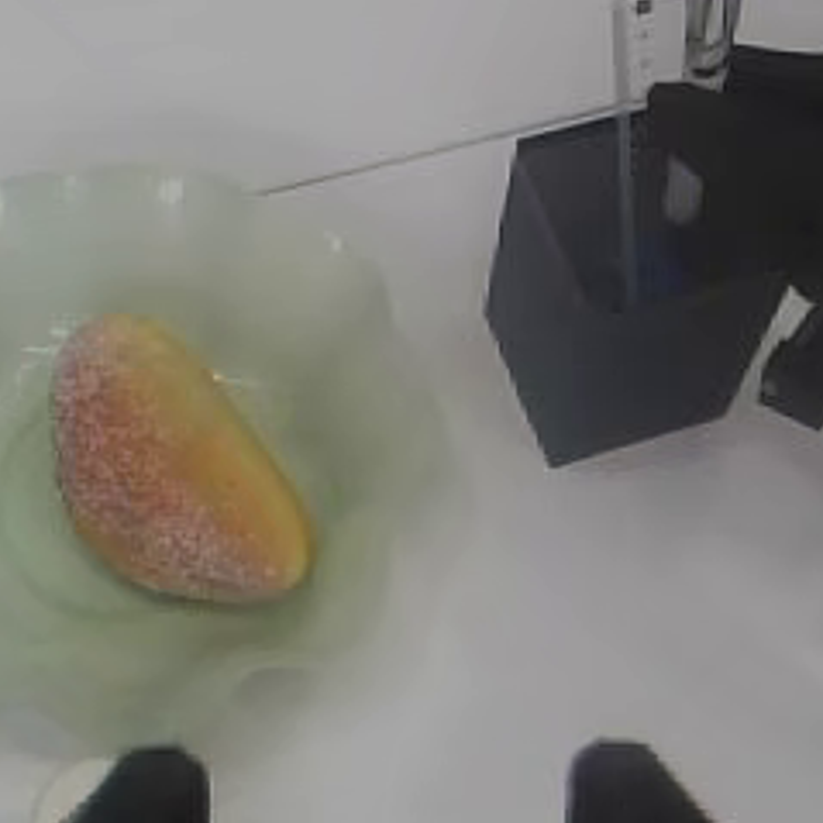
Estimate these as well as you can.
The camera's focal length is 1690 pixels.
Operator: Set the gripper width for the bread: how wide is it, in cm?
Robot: approximately 6.5 cm
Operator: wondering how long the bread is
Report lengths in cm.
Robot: approximately 10.6 cm
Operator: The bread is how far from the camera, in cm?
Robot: approximately 54.3 cm
